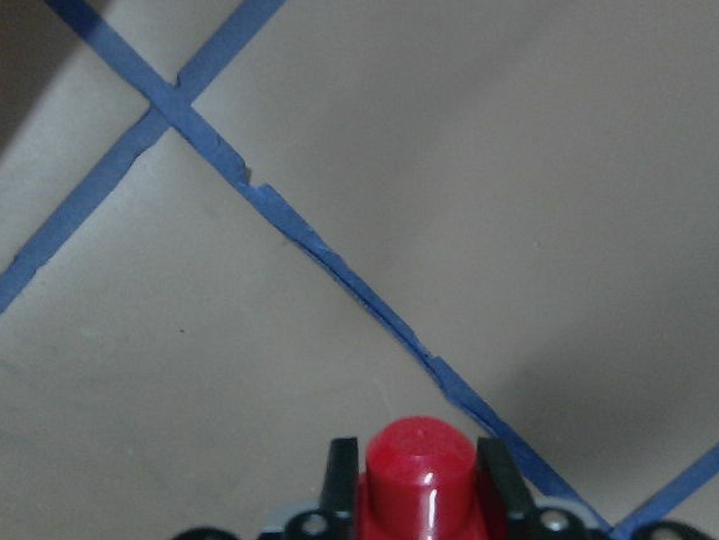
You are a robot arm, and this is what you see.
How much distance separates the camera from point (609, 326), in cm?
Around 23.7 centimetres.
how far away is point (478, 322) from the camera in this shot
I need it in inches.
Close to 9.4 inches.
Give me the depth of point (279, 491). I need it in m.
Point (279, 491) sits about 0.260 metres away.
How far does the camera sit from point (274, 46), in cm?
It's 22.1 centimetres away.
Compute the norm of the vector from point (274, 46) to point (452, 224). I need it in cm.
roughly 9.8 centimetres
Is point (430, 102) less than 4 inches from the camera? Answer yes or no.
no
